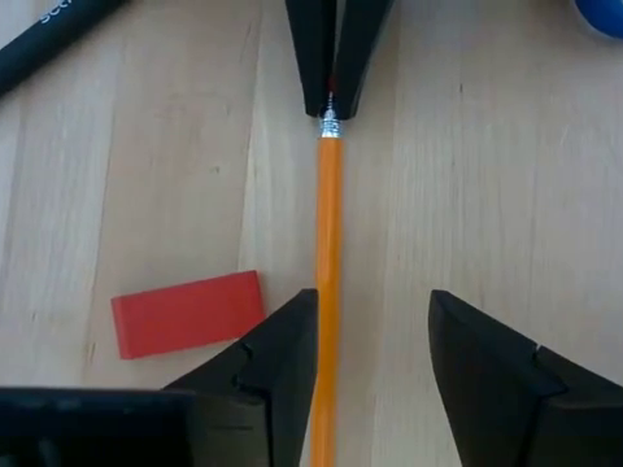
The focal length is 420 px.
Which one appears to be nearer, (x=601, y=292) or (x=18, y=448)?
(x=18, y=448)

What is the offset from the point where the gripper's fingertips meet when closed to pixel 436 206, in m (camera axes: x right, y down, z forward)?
(0.024, -0.029, 0.024)

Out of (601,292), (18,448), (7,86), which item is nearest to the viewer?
(18,448)

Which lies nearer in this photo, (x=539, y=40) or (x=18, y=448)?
(x=18, y=448)

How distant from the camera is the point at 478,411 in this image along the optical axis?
7.4cm

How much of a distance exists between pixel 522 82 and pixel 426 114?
1.31 inches

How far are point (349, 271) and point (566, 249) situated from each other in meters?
0.069

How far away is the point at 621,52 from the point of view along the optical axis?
0.432 feet

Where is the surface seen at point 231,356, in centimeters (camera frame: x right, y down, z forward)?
(-1.3, 2.0, 6.9)

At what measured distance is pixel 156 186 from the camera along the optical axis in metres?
0.141

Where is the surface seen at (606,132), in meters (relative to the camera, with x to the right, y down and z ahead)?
(0.095, -0.033, 0.130)

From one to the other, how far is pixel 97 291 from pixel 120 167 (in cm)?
4.1

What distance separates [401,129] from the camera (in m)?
0.136

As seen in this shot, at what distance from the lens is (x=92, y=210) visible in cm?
14.2

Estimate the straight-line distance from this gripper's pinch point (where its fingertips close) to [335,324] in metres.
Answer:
0.025

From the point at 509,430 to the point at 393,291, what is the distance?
6.9 cm

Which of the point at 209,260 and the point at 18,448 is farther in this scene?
the point at 209,260

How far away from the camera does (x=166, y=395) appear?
0.115 feet

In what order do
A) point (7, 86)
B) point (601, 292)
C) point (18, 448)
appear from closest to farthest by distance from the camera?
point (18, 448), point (601, 292), point (7, 86)

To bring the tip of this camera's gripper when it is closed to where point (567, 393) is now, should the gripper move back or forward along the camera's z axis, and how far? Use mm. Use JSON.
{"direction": "back", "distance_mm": 52}

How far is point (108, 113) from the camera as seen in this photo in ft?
0.477

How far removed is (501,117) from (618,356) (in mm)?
83

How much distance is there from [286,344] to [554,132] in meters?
0.114

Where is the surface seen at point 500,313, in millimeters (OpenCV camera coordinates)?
(59, 25, 128)

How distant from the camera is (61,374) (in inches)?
5.43

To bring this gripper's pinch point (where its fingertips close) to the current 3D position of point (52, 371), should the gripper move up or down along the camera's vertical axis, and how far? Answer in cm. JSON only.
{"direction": "down", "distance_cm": 2.4}

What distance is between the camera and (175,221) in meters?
0.140
